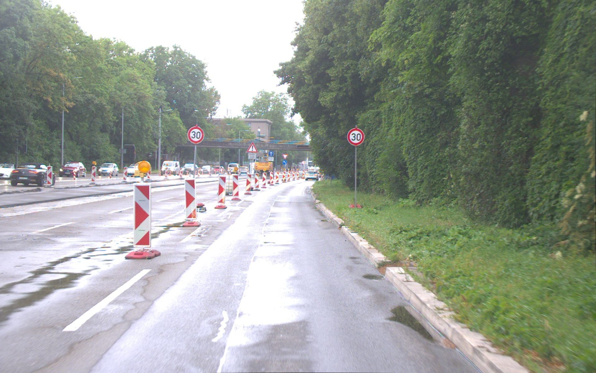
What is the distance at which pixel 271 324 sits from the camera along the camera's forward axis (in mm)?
10625

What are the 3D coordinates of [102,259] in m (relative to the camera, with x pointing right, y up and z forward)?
(-3.24, -1.27, 17.80)

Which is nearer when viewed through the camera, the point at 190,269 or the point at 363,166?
the point at 190,269

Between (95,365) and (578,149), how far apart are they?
480 inches

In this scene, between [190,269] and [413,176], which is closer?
[190,269]

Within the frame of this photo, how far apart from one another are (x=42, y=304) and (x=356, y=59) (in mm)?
44523

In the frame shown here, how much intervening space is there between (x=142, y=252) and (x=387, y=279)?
4895mm

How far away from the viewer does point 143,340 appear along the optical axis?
30.8ft

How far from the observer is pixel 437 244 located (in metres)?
18.4

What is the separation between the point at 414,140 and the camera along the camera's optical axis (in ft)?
126

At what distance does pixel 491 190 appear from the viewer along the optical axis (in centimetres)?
2345

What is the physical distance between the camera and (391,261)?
16478mm

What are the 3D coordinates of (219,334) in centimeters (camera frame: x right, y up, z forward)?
(-70, -138, 973)

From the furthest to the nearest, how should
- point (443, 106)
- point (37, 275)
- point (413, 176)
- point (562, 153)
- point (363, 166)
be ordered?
point (363, 166)
point (413, 176)
point (443, 106)
point (562, 153)
point (37, 275)

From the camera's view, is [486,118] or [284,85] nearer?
[486,118]

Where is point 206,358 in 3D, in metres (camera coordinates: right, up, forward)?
(-0.72, -1.39, 8.47)

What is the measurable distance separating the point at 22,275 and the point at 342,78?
137 feet

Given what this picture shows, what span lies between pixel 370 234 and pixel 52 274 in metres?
9.39

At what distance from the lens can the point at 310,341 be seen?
955 cm

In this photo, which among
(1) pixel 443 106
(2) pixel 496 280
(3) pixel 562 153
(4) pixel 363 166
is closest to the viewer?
(2) pixel 496 280

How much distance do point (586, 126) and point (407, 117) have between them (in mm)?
24483

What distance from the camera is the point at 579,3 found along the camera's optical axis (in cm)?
1869

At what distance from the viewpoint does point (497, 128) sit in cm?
2068
